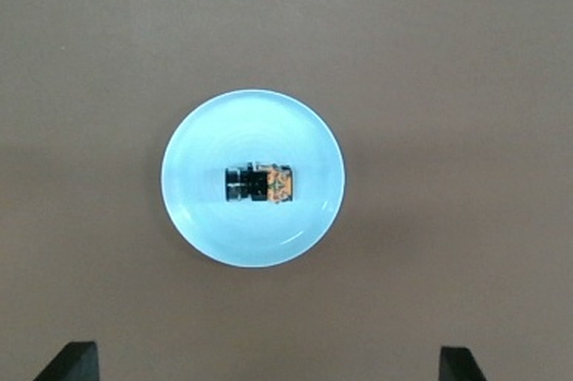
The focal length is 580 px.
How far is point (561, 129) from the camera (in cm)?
62.9
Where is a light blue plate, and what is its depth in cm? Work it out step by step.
Location: (251, 125)
Opposite edges: (161, 178), (344, 178)
Size in pixels = 344 - 161 = 183 px
Actual size ~ 18.6 cm
Distance from the camera = focal length * actual size / size in pixels = 580 * 18.6 / 183 = 59.0 cm
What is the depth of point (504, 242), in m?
0.645
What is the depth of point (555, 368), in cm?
67.9
